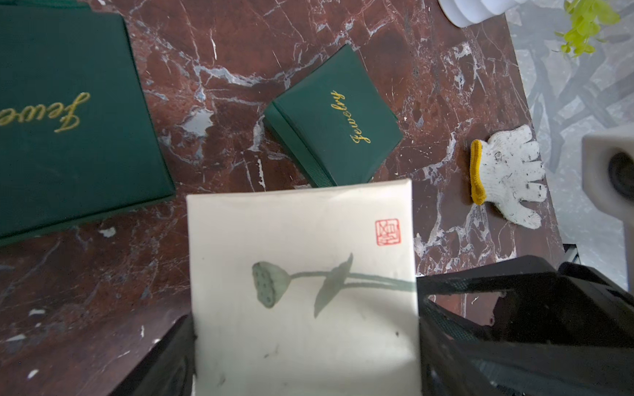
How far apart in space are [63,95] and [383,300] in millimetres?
151

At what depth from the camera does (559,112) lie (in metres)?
0.467

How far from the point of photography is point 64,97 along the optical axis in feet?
0.331

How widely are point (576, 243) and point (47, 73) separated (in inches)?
29.83

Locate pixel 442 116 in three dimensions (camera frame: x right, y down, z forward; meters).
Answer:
(0.158, -0.096, 0.309)

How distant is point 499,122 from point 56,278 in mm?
517

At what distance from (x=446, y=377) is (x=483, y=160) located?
1.047 feet

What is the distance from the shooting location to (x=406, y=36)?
28.5cm

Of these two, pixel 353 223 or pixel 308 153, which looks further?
pixel 308 153

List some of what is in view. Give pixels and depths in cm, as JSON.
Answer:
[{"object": "box", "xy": [298, 231], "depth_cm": 9.0}]

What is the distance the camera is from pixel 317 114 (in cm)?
16.5

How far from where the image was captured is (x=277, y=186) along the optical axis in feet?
0.609

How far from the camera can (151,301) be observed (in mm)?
139

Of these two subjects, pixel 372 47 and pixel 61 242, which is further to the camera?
pixel 372 47

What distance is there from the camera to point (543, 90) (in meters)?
0.476

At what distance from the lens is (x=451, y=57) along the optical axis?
334mm

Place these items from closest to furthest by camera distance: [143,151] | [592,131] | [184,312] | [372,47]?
[143,151], [184,312], [372,47], [592,131]

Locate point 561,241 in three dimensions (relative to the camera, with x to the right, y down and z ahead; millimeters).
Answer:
(505, 84, 514)
